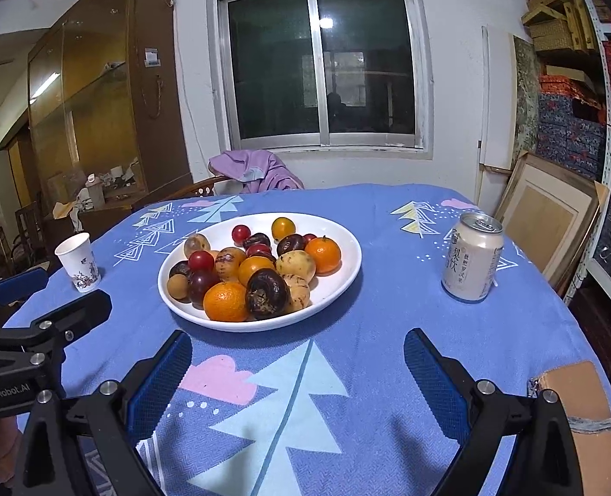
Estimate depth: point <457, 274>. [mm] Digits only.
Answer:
264
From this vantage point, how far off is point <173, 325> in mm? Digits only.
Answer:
269
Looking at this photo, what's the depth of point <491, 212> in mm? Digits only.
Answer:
1295
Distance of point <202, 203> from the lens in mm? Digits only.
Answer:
622
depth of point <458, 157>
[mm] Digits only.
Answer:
1222
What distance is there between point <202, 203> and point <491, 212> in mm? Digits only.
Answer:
1528
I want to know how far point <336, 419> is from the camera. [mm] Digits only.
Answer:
172
